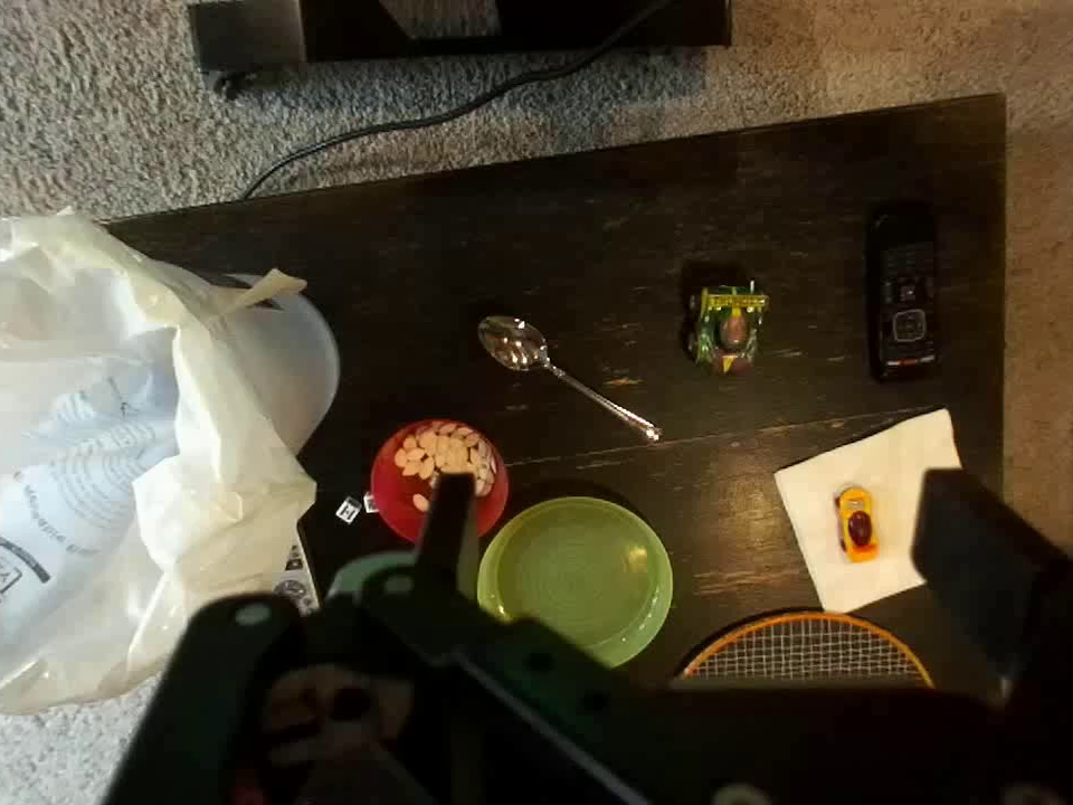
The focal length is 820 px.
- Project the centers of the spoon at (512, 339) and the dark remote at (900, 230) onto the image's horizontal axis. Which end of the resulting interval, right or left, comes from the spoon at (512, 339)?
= left
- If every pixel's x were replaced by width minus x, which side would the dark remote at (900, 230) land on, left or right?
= left
